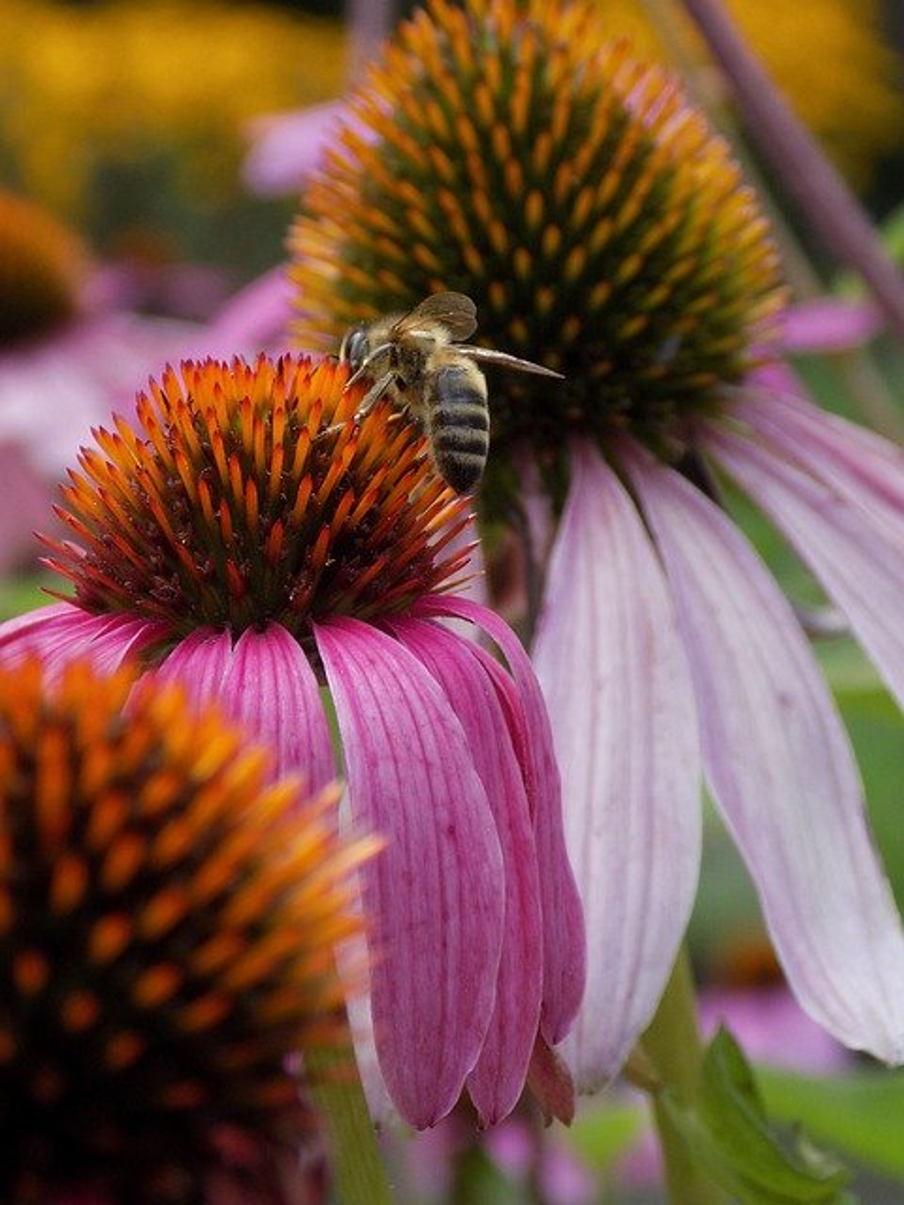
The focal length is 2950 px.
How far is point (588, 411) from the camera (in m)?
0.272
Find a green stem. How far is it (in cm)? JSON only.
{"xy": [680, 1083], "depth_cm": 24.4}
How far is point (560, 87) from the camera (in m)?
0.284
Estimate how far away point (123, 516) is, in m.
0.230
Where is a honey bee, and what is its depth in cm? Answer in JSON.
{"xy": [434, 379], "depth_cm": 25.0}
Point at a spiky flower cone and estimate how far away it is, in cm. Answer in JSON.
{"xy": [255, 503], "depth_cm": 22.6}
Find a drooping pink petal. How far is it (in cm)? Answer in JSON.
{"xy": [620, 755], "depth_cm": 23.6}
